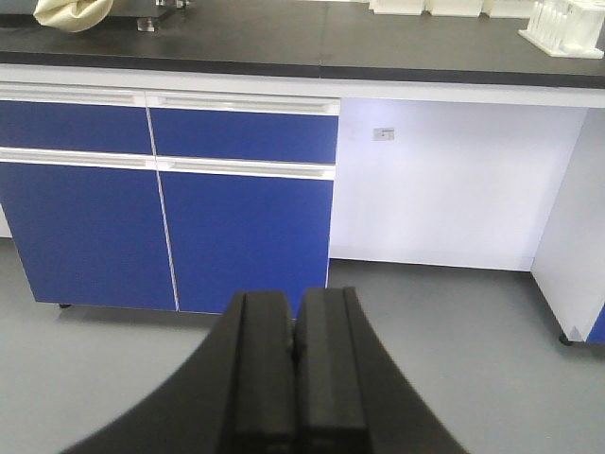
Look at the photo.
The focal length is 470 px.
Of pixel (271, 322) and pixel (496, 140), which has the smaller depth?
Pixel (271, 322) is in front.
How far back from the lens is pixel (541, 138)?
Around 4.1 feet.
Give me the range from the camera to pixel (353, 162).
4.4 feet.
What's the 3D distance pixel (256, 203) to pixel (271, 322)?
About 3.1 feet.
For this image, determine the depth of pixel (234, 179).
Approximately 3.3 feet.
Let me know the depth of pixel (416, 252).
Pixel (416, 252) sits about 4.9 feet away.
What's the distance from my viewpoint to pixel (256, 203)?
Approximately 3.4 feet.
